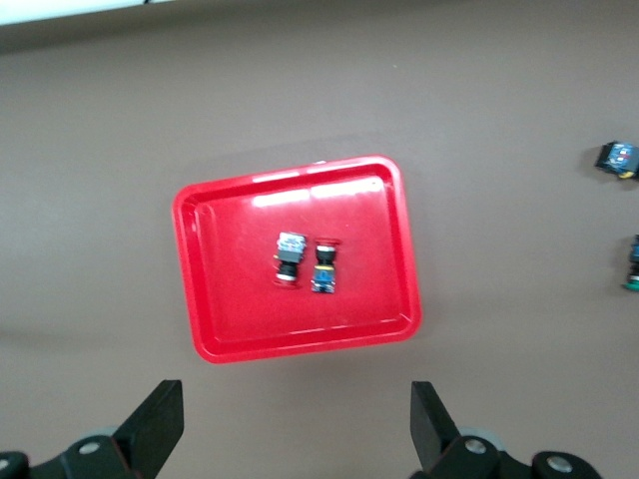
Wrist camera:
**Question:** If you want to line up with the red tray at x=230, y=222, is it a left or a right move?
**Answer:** left

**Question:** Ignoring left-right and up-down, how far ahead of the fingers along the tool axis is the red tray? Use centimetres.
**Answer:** 42.5

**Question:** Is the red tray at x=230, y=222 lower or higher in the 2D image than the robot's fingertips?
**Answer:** higher

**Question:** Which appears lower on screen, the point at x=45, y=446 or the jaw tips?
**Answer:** the point at x=45, y=446

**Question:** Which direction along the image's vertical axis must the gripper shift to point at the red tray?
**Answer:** up

